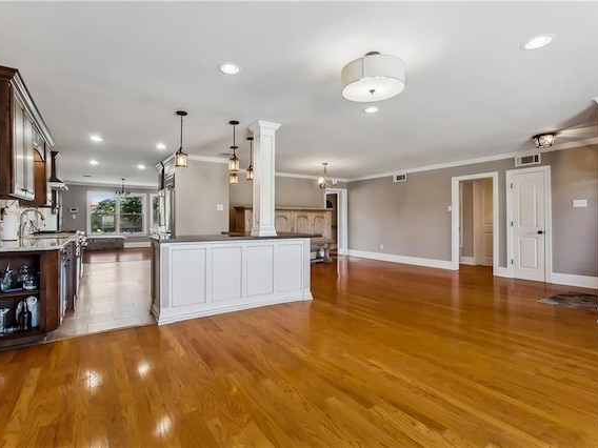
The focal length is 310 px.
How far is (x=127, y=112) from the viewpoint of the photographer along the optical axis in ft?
12.2

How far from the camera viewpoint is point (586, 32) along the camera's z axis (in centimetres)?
221

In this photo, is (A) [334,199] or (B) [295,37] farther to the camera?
(A) [334,199]

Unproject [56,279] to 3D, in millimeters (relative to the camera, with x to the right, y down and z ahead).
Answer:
(-2270, 516, 2864)

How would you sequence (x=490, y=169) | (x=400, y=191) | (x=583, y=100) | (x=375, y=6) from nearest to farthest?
(x=375, y=6) < (x=583, y=100) < (x=490, y=169) < (x=400, y=191)

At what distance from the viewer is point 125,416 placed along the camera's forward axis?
173 cm

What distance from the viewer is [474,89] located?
3.17 metres

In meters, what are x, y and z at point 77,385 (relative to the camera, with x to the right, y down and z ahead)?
(-1.48, 1.08, 2.05)

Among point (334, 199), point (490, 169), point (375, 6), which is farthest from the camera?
point (334, 199)

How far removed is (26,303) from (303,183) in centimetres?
682

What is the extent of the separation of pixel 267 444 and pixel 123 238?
441 inches

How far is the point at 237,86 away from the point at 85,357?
8.91 ft

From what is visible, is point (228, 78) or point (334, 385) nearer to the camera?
point (334, 385)

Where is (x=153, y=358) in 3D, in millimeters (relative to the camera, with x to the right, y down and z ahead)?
(-1176, 1080, 2490)

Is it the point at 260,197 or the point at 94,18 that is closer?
the point at 94,18

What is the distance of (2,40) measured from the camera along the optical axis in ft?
7.21

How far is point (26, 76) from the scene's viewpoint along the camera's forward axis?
276 centimetres

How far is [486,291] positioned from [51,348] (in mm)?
5532

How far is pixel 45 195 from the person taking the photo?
4.58 m

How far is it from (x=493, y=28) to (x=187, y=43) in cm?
213

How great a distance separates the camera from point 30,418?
170 centimetres

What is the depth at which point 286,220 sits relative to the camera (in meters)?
7.65

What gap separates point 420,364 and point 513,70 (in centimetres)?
261
